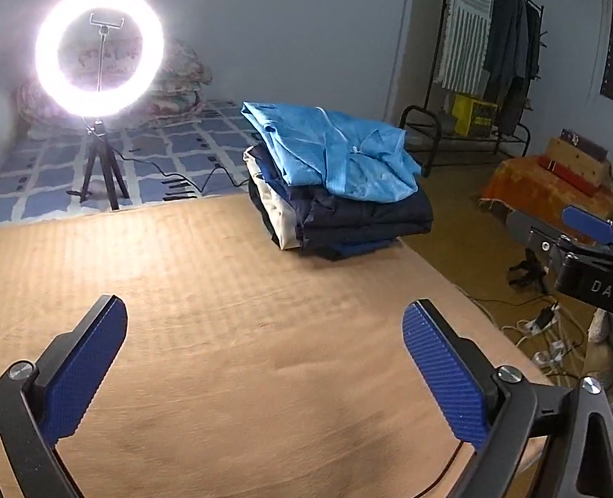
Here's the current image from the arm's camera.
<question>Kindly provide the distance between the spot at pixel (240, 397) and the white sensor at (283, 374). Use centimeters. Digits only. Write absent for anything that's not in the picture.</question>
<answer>absent</answer>
<question>Give the depth of the tan mat at (205, 325) relative to the camera. Use centimeters. Digits only. Write absent for anything that's not in the picture.</question>
<answer>46.2</answer>
<question>camera distance: the blue patterned mattress at (146, 169) less than the spot at pixel (308, 227)? True or false? Write absent for anything that's not in the picture.</question>
<answer>false</answer>
<question>What depth would a depth sensor at the camera report for the spot at pixel (267, 483), in centimeters? Digits only.</question>
<answer>30.0</answer>
<question>How far back from the lens is the spot at pixel (333, 26), in centimeters? Digits only.</question>
<answer>184.8</answer>
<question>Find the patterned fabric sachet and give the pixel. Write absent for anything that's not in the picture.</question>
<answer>absent</answer>
